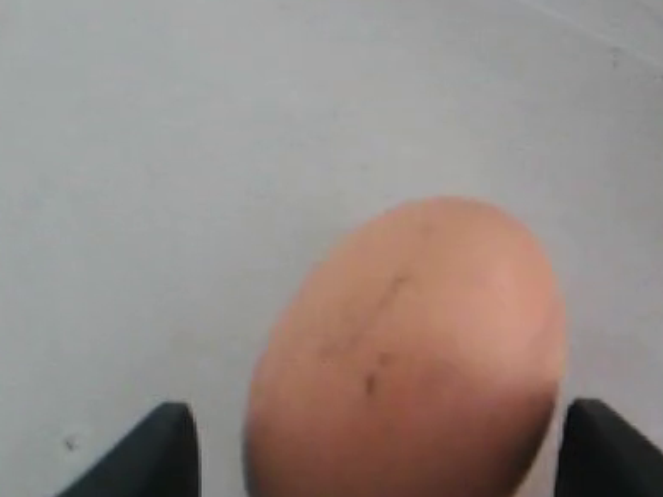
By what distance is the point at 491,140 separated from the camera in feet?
0.517

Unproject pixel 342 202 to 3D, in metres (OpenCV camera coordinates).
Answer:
(0.002, -0.009, 0.162)

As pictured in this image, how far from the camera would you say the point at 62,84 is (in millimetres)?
179

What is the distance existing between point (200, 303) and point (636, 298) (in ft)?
0.267

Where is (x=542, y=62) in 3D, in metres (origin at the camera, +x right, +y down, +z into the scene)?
(0.040, -0.035, 0.158)

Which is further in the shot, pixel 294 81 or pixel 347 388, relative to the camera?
pixel 294 81

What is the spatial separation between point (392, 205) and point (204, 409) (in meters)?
0.052

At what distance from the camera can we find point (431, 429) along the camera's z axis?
106 millimetres

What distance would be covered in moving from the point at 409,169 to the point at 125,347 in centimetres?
6.5

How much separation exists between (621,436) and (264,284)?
7.9 cm

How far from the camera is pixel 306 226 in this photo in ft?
0.533

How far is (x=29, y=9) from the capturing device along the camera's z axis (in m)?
0.183

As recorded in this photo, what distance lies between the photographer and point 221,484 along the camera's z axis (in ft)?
0.515

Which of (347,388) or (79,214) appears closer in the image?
(347,388)

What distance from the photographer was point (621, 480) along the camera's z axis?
9.4 centimetres

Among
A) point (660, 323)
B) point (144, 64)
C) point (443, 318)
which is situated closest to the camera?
point (443, 318)

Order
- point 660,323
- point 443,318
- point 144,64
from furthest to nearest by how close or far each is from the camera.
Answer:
1. point 144,64
2. point 660,323
3. point 443,318

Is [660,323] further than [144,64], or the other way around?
[144,64]

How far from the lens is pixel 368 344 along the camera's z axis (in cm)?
10.9

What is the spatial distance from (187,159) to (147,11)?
0.034 m

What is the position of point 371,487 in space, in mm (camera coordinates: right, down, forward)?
(5, 30, 107)

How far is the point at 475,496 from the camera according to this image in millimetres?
109
